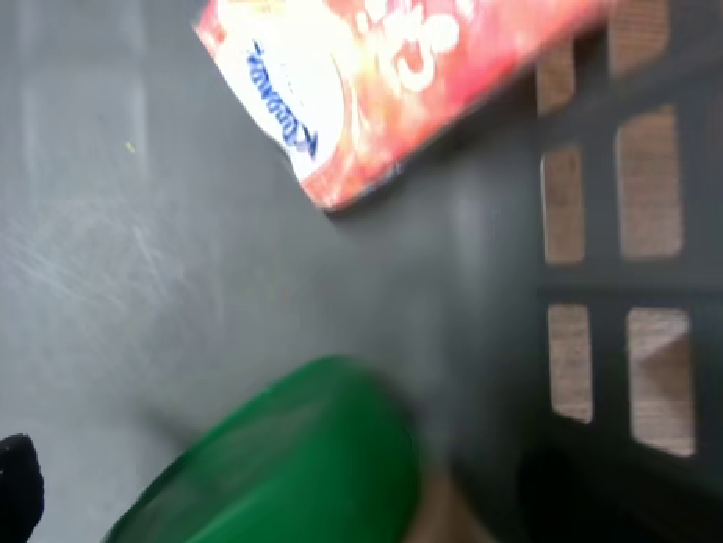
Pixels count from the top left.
The Euclidean distance from the gripper fingertips to the red tissue pack is 8 cm.
